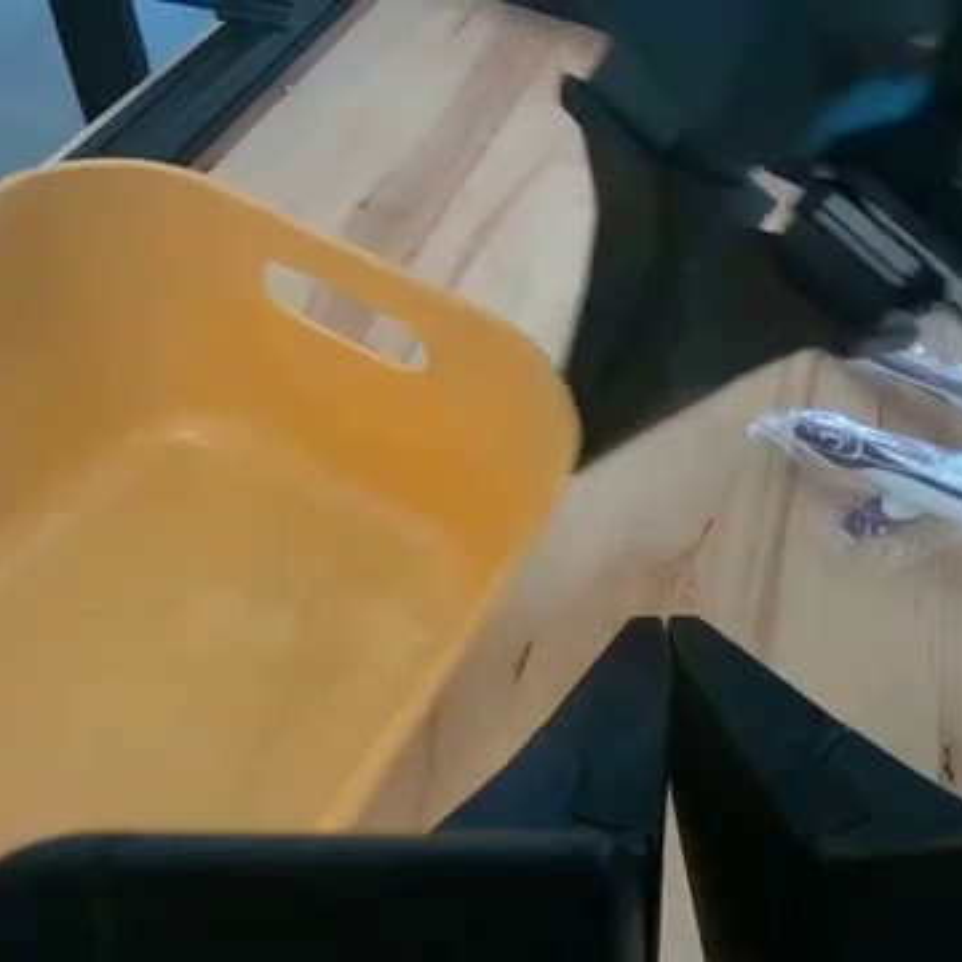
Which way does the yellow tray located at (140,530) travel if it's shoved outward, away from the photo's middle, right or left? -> Left
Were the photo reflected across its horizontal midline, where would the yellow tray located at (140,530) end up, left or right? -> Left
